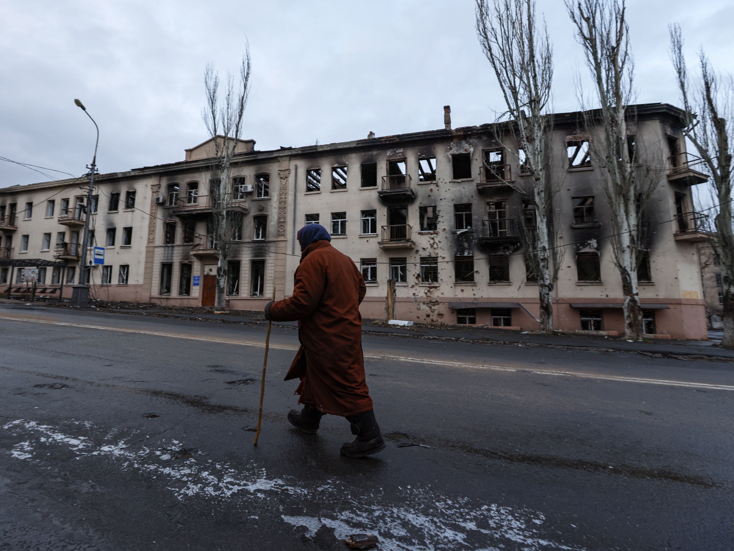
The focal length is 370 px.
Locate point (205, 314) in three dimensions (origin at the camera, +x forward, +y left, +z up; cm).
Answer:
(2099, 903, -216)

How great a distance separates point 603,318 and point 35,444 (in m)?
22.4

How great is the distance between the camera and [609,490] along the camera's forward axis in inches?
89.5

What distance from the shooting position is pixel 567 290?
20.0 meters

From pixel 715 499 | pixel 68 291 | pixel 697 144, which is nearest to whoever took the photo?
pixel 715 499

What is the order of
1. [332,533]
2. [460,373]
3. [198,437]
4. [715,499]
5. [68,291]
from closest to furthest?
[332,533], [715,499], [198,437], [460,373], [68,291]

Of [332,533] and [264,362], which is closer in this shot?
[332,533]

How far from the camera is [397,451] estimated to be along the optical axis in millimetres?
2810

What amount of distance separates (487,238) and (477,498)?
20211mm

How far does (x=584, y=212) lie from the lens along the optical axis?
20.4 meters

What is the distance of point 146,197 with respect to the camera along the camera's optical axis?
3025cm

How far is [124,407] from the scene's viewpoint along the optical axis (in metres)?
3.62

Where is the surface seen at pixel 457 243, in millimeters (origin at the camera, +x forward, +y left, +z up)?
(22217, -5498, 1923)

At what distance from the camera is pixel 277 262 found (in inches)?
1006

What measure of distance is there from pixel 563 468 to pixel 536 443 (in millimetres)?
458

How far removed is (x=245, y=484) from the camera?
2244mm

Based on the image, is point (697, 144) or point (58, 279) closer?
point (697, 144)

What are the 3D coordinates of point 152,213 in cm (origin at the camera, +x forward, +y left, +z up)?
(2974, 1696, 494)

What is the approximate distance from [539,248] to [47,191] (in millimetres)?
42554

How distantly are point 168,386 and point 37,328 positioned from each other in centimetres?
723

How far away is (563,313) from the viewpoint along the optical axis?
65.3 ft

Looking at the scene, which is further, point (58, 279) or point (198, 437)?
point (58, 279)

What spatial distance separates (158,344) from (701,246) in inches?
1113
